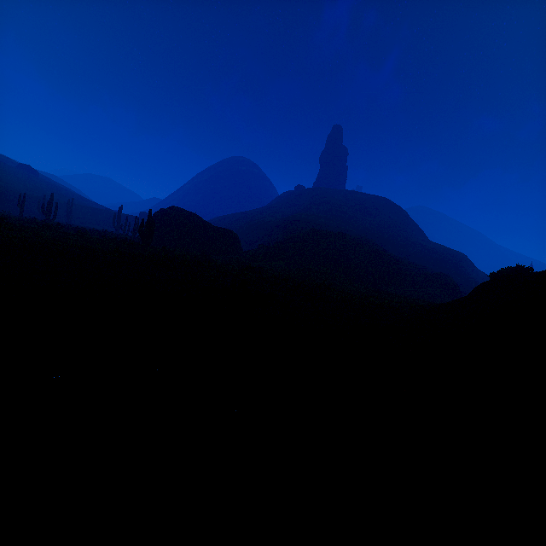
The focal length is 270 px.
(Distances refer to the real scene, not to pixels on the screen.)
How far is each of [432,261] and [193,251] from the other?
151 ft

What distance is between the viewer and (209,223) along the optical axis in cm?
3341

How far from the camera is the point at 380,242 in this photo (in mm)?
53625

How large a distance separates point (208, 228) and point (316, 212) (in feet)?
125

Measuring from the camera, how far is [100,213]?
64062 millimetres

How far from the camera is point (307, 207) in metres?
66.0

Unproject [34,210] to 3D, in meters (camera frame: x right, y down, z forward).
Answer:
(-45.17, -11.88, 51.72)

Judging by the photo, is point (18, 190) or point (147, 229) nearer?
point (147, 229)

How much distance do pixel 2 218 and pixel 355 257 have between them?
31994 millimetres

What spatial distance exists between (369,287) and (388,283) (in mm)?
7454

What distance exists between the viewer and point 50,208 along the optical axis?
34312mm

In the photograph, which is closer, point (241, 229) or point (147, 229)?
point (147, 229)

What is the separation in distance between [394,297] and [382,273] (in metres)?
12.3

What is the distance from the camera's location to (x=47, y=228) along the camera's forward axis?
19328mm

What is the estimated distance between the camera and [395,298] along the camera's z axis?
2027 centimetres

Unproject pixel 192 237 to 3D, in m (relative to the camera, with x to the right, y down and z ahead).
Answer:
(-8.87, -3.90, 30.05)

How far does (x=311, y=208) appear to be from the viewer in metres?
65.3

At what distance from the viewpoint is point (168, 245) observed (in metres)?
29.5

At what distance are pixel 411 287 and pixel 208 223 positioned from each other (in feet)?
81.1

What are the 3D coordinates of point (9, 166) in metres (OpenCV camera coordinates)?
(-69.05, -27.87, 71.62)
